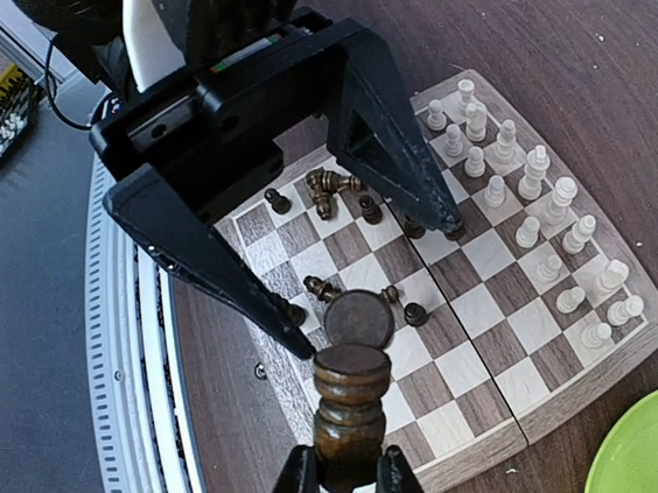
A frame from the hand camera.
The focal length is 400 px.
Q: Work out how far pixel (599, 139) is from the camera's viewpoint. Give it in centimetres. Digits only.
A: 29.6
Q: Who's farther from the camera here, pixel (151, 136) or pixel (246, 382)?
A: pixel (246, 382)
Q: Work out how far pixel (237, 106) is from pixel (151, 136). Give it in centimetres. Digits only.
A: 3.1
Q: Distance between pixel (436, 277) and pixel (494, 145) please
Give it in centimetres. Digits only.
A: 12.2
Q: If I'm looking through this camera, how far away is pixel (494, 145), in centimetres? Digits only.
A: 29.7
